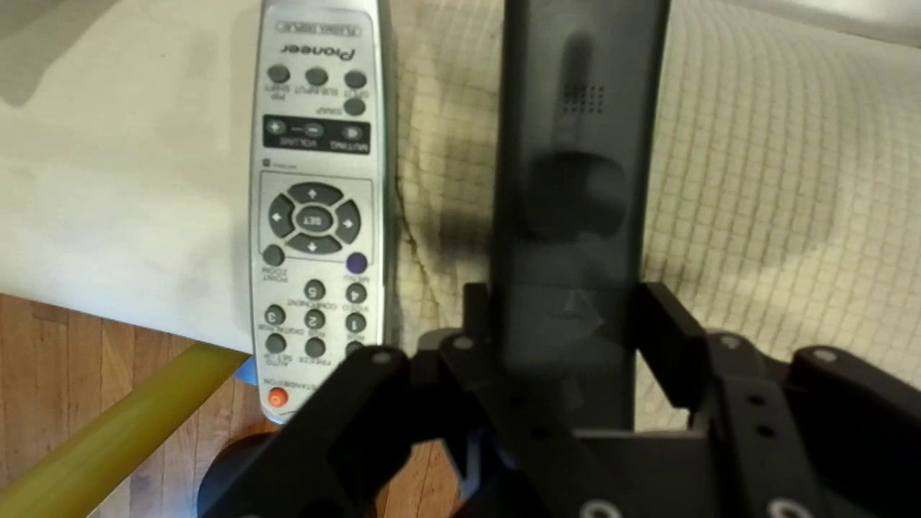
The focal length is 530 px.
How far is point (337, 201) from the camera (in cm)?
17.4
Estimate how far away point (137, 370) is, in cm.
102.3
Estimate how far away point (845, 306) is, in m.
0.19
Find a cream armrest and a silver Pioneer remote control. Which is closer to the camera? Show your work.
Cream armrest: at (143, 195), depth ≈ 20.2 cm
Silver Pioneer remote control: at (316, 179), depth ≈ 17.4 cm
Comparison: 17.4 < 20.2
Answer: silver Pioneer remote control
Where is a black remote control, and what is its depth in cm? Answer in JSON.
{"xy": [575, 252], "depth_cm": 16.7}
